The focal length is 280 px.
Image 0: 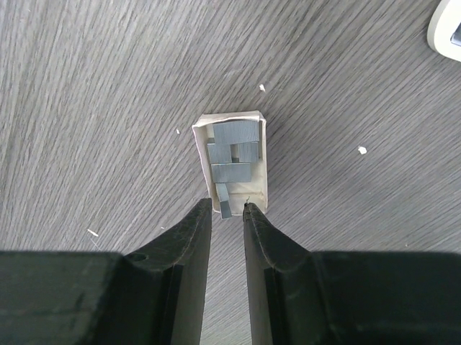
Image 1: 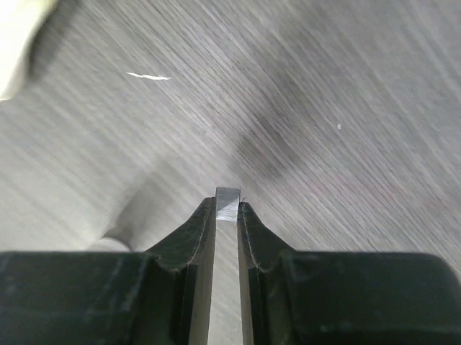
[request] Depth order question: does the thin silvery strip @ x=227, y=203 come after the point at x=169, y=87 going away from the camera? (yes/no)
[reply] no
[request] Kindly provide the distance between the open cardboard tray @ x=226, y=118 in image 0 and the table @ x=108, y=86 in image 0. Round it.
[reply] Estimated: 6 centimetres.
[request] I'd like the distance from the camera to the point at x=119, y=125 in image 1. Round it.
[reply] 19 centimetres.
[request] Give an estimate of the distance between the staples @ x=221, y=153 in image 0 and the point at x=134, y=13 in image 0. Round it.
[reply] It comes to 7 centimetres.
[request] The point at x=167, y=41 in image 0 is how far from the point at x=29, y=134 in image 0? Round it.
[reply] That's roughly 10 centimetres.
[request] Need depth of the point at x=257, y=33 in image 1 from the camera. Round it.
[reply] Depth: 15 centimetres.
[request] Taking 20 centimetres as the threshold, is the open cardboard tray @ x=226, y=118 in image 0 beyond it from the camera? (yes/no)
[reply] no
